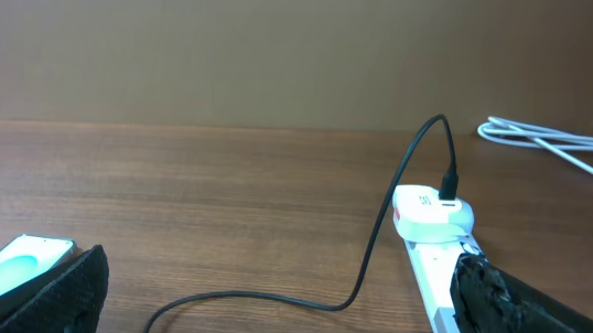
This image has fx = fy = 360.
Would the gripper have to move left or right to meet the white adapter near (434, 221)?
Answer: right
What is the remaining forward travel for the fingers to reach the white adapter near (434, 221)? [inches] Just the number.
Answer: 8
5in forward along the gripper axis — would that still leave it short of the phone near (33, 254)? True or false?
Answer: True
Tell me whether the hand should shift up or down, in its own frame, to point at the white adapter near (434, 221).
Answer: down
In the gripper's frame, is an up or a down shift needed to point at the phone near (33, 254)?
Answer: down
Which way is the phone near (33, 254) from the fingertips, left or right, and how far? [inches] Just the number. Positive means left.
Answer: 10
